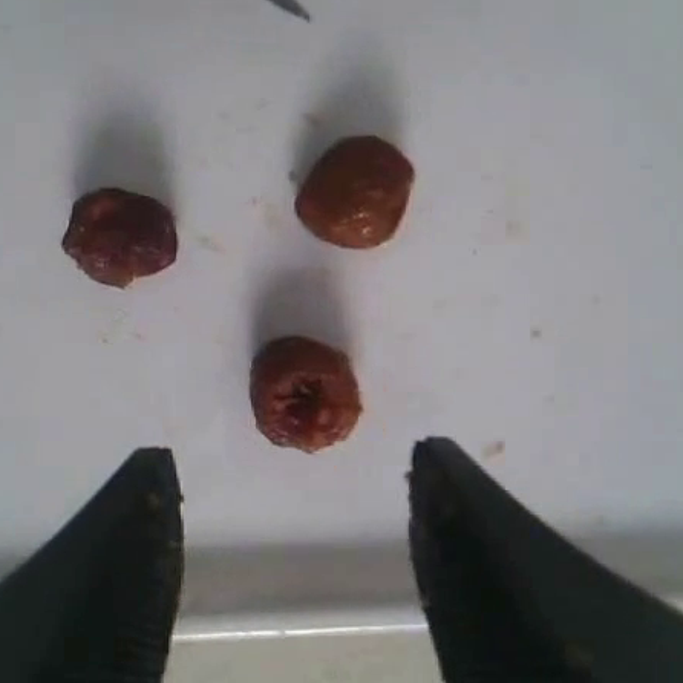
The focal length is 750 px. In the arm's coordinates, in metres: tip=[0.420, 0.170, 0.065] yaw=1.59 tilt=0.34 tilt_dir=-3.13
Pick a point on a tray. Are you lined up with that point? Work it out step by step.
Tray: at (565, 311)
Spot straight below the gripper: (283, 425)
Offset right in the picture ≈ 0.076 m
Offset up in the picture ≈ 0.028 m
Picture right, in the arm's axes = (cos(yaw), sin(yaw)) = (cos(1.59), sin(1.59)) = (-0.019, 1.000)
Picture up, in the arm's axes = (-sin(yaw), cos(yaw)) = (-1.000, -0.019)
Move = offset right × picture right + offset up × picture up = 0.076 × (-0.019, 1.000) + 0.028 × (-1.000, -0.019) = (-0.029, 0.075) m
Target = tip + move = (0.420, 0.170) + (-0.029, 0.075) = (0.391, 0.245) m
Distance to move = √((-0.029)² + 0.075²) = 0.080 m
Lined up (within 0.02 m)? 0.080 ≥ 0.02, so no
